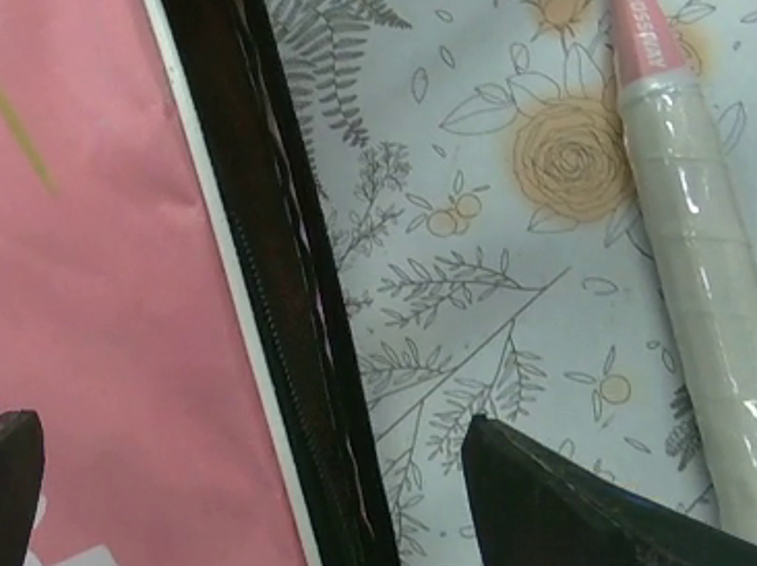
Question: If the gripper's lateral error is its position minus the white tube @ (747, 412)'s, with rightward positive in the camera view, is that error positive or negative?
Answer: negative

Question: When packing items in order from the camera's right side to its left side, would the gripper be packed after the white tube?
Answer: yes

